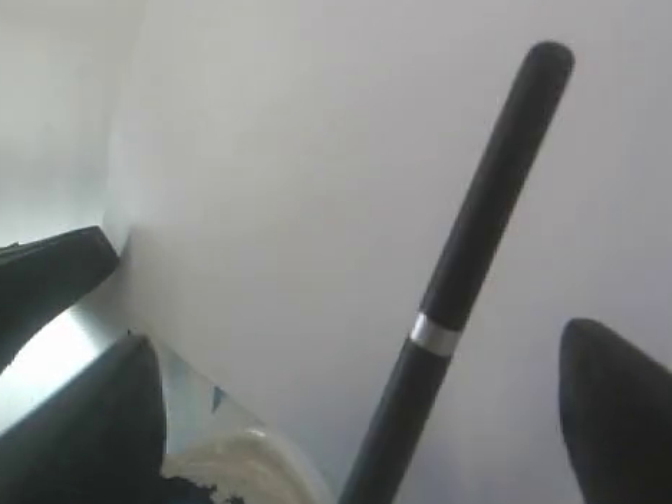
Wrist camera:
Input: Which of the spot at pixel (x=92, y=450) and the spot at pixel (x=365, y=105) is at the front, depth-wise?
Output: spot at pixel (x=92, y=450)
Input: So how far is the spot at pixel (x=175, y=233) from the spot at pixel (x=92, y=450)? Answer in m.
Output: 0.209
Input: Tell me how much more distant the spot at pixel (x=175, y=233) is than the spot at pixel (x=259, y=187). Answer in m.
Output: 0.041
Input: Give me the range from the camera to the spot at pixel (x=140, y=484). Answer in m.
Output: 0.112
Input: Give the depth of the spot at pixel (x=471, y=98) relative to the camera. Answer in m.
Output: 0.187
